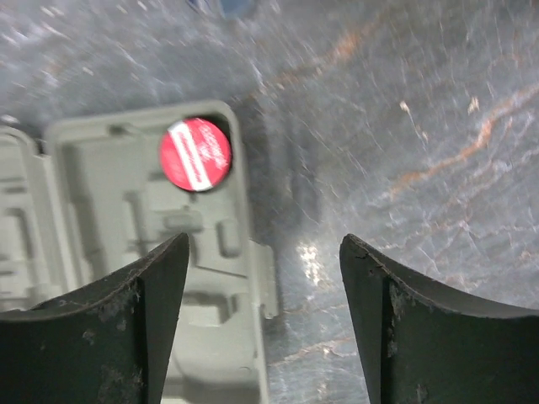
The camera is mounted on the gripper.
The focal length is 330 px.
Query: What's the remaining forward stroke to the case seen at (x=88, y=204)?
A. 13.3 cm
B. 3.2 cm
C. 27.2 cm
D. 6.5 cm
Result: D
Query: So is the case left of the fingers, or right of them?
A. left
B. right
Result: A
